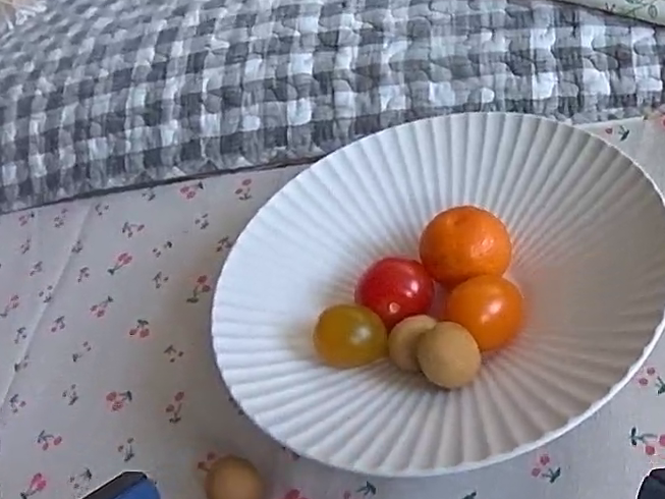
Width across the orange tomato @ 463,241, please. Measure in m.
~0.043 metres
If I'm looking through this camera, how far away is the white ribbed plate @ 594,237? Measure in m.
~0.350 metres
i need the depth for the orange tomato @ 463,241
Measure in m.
~0.350 metres
